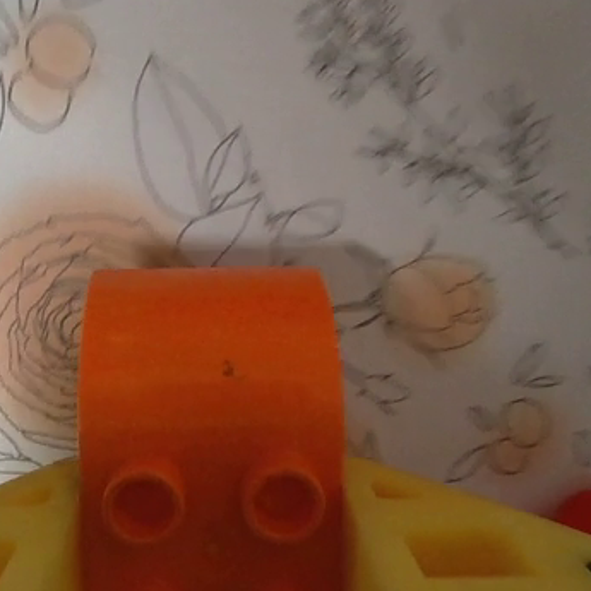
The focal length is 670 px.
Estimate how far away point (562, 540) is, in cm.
6.6
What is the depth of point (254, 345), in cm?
8.0
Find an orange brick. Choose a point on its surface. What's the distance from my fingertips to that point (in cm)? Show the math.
Where the fingertips would meet: pixel (210, 492), depth ≈ 9.3 cm
Orange brick: pixel (209, 370), depth ≈ 7.8 cm
Forward = object depth − fingertip depth = 7.8 − 9.3 = -1.5 cm
Right of the fingertips ≈ 0.0 cm
Down from the fingertips ≈ -2.0 cm
Distance = √(forward² + right² + down²) = √((-1.5)² + 0.0² + (-2.0)²) = 2.5 cm
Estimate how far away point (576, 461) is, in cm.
11.4
